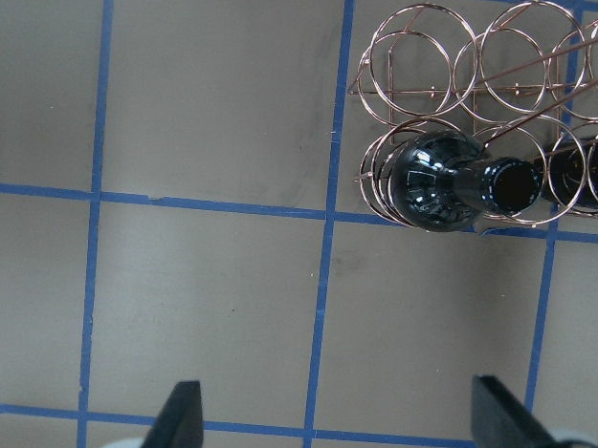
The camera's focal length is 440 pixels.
measured distance pixel (265,74) to pixel (323,351) (mm) = 297
range to pixel (329,255) (mm) = 468
d(pixel (199,21), pixel (359,338)) (mm) = 369
pixel (359,338) distance from lens (mm) = 475
pixel (265,74) camera range (mm) = 452
pixel (199,21) range from camera (mm) = 447
lens-to-pixel (419,332) distance (mm) = 475
